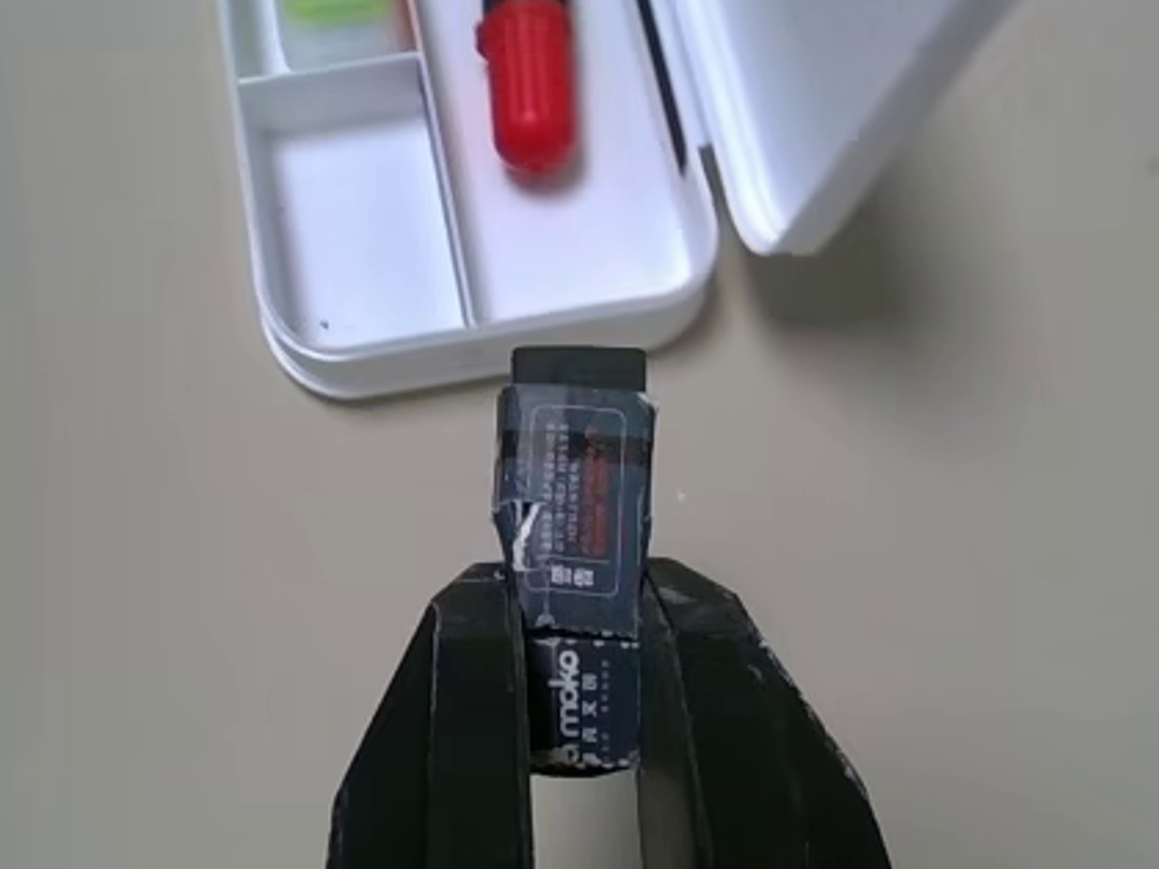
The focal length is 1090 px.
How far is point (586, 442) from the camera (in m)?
0.103
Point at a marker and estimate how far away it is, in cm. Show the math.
Pixel: (525, 26)
Endpoints: (480, 27), (569, 23)
Span in the image = √((569 − 480)² + (27 − 23)²) = 89 px
True span ≈ 1.7 cm
Distance = focal length × true span ÷ span in the image = 1090 × 1.7 ÷ 89 = 20.8 cm
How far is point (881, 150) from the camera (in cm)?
15.5
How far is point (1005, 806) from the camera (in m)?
0.185
